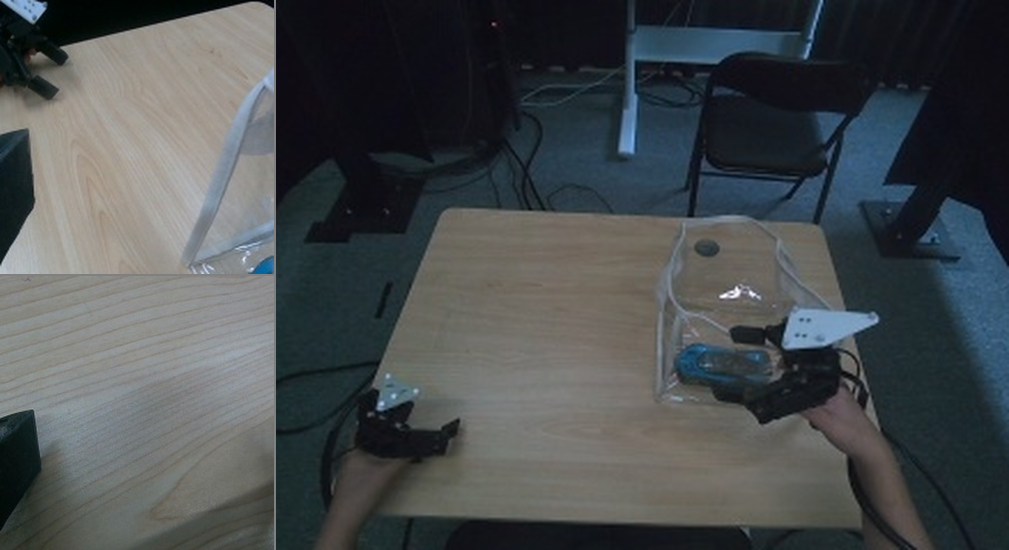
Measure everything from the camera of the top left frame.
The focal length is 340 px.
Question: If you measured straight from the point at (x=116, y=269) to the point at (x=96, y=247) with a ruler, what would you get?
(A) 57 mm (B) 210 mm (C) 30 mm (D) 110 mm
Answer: (C) 30 mm

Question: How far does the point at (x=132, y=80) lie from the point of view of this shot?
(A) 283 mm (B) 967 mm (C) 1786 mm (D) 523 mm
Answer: (D) 523 mm

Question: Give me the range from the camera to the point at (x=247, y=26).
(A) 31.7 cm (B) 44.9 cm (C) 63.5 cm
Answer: (C) 63.5 cm

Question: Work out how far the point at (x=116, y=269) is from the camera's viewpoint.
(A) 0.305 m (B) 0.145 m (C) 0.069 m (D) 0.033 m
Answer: (A) 0.305 m

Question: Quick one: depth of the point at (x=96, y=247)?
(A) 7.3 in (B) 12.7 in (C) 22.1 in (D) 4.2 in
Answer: (B) 12.7 in

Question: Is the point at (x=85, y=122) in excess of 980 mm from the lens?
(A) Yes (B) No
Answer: (B) No

